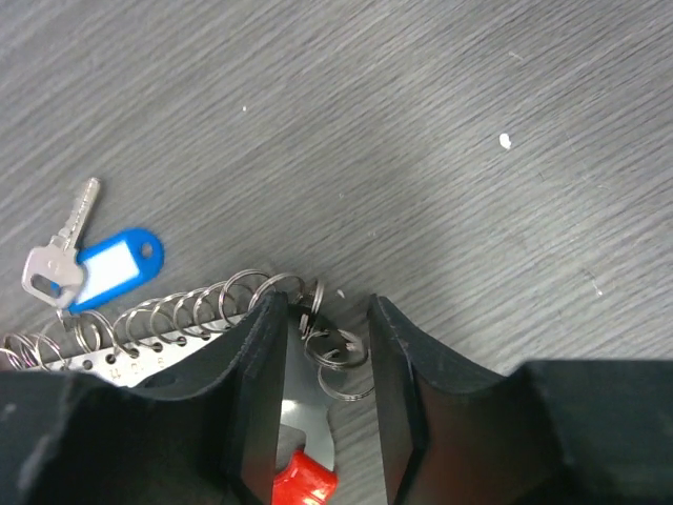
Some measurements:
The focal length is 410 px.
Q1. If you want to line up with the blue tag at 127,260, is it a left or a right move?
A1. Left

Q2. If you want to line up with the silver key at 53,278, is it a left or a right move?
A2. Left

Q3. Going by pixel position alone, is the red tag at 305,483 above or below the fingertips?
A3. Below

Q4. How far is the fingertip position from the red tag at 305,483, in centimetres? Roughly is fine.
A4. Approximately 7 centimetres

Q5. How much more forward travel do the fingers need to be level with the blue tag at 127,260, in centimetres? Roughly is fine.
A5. Approximately 2 centimetres

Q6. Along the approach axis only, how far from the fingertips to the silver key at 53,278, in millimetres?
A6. Approximately 18 millimetres

